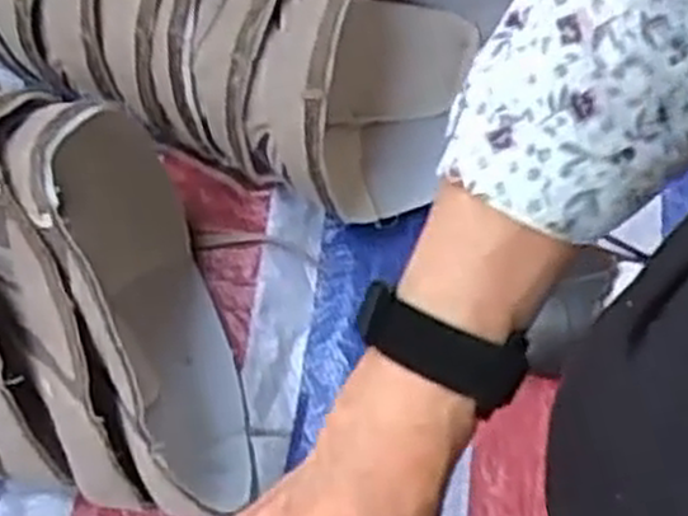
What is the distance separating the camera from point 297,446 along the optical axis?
62.6 centimetres

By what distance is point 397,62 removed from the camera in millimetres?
693

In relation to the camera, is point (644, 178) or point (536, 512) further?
point (536, 512)

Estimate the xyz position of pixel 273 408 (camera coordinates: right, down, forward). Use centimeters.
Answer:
(-4.5, 9.5, 63.7)

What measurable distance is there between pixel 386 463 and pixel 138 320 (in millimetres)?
303

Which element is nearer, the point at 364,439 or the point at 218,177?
the point at 364,439

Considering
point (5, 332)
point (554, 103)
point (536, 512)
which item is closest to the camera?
point (554, 103)

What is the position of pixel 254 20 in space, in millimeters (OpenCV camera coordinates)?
(-53, -141, 591)

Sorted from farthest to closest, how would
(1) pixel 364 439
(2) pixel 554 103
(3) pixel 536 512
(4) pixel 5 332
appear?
(3) pixel 536 512 > (4) pixel 5 332 > (1) pixel 364 439 > (2) pixel 554 103

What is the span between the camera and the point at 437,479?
36.7cm

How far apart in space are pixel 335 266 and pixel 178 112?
147mm

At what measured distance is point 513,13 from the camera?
0.358 m

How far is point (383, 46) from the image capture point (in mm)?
683

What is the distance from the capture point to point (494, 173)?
34.9cm

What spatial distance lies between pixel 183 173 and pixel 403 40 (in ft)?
0.591

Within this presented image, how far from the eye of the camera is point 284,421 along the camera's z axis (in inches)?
24.94

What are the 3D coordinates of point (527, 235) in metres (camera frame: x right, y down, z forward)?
(0.064, -0.008, 0.350)

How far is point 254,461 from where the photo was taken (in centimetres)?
61.4

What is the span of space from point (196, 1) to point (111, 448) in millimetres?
269

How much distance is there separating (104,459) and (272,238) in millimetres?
212

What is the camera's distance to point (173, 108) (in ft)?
2.142

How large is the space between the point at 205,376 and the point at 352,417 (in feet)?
0.889

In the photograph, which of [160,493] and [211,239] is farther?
[211,239]
